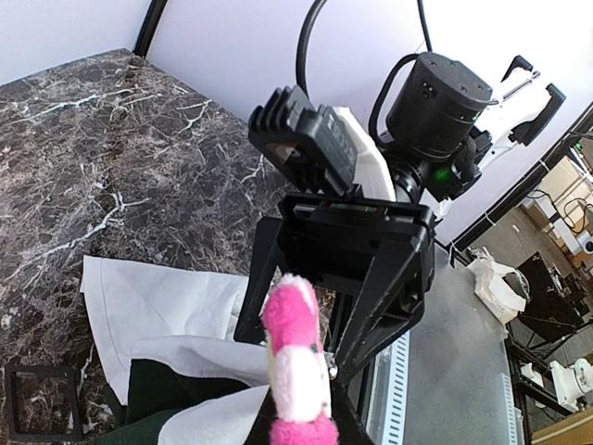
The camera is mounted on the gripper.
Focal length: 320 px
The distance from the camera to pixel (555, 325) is 2517 mm.
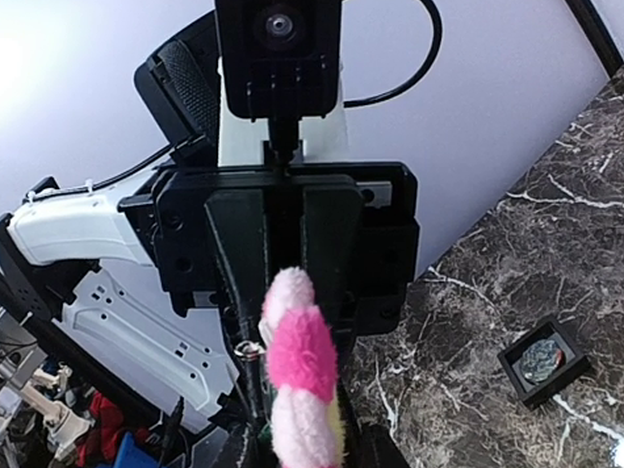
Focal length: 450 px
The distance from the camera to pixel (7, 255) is 352 mm.
